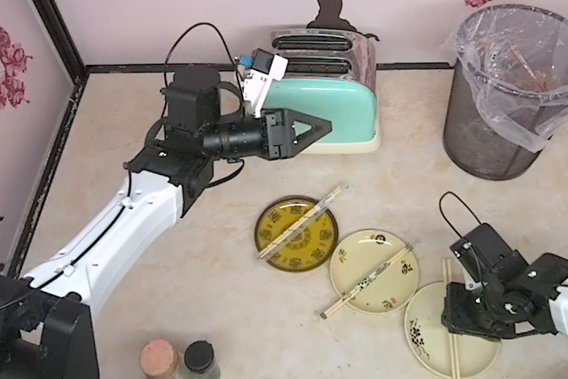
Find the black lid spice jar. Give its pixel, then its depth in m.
(199, 359), 0.733 m
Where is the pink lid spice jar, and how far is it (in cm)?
(158, 357), 72.9 cm
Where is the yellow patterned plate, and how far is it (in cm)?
(311, 249), 95.0 cm
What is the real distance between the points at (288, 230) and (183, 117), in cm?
39.8
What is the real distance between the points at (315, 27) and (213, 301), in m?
0.62
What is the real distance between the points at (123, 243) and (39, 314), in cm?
8.9
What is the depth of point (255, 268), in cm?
92.5
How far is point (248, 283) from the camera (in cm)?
91.2
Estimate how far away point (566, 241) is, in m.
0.96
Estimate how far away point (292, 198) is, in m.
1.00
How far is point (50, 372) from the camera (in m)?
0.42
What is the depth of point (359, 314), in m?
0.87
